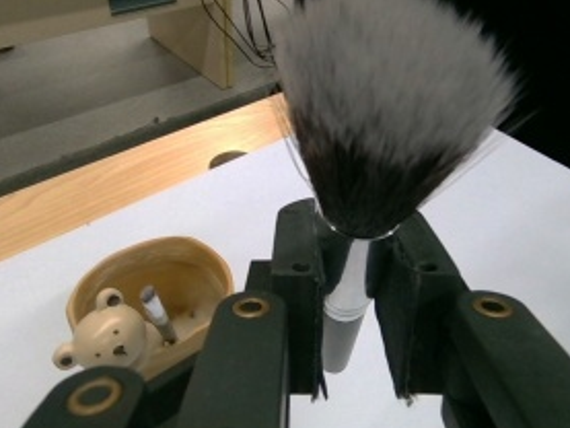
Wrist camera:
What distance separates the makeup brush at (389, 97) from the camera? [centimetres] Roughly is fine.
~6 cm
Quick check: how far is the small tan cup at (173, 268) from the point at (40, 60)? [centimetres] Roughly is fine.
~193 cm
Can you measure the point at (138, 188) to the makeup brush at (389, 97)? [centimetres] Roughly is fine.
~38 cm
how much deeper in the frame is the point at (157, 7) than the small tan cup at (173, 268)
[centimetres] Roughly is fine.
~114 cm
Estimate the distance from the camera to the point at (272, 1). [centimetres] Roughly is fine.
~178 cm
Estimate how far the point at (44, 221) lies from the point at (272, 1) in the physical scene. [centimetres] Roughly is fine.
~165 cm
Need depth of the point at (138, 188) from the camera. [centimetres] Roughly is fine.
~41 cm
